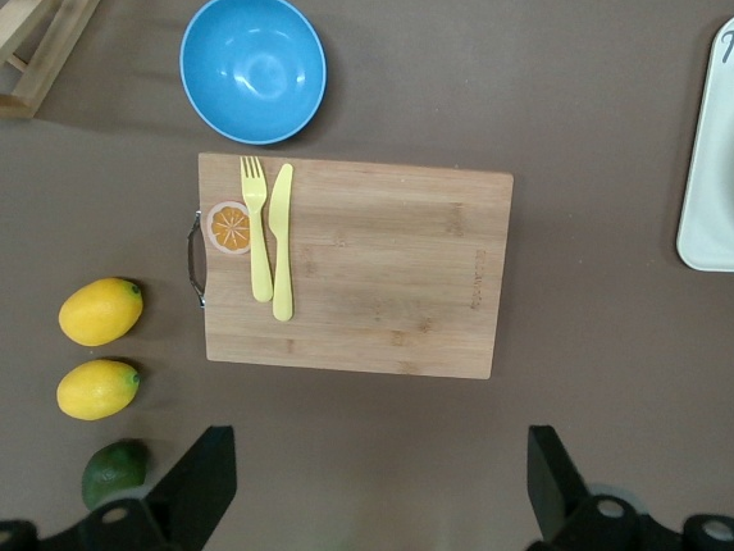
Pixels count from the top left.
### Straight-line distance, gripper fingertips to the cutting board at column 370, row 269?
About 38.0 cm

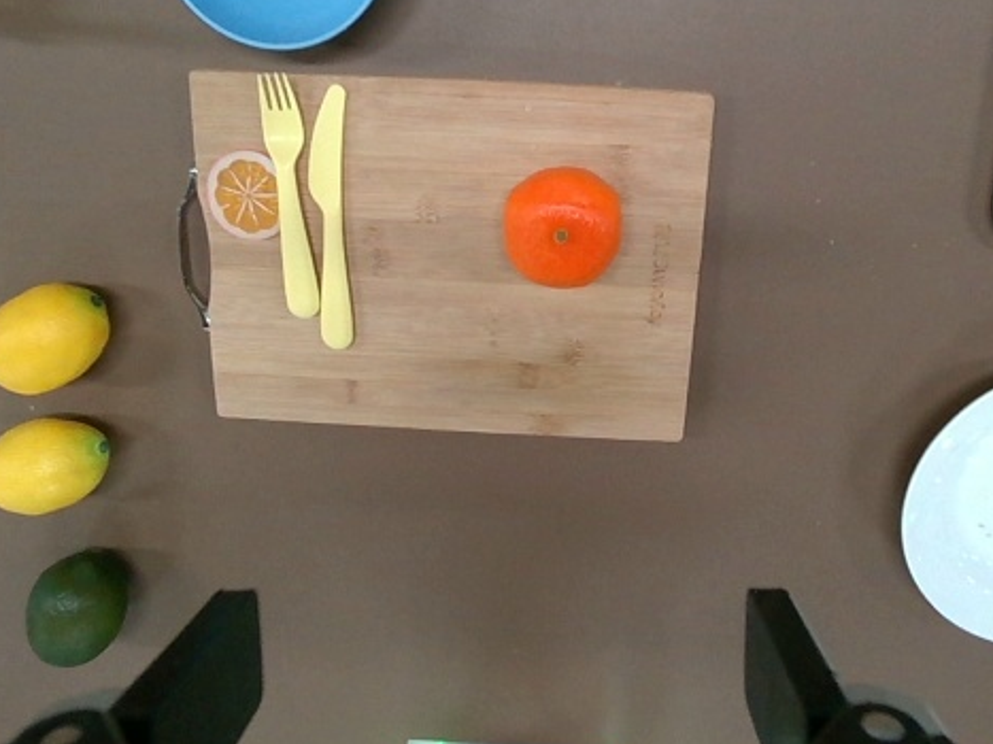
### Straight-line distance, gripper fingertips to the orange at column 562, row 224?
About 32.7 cm

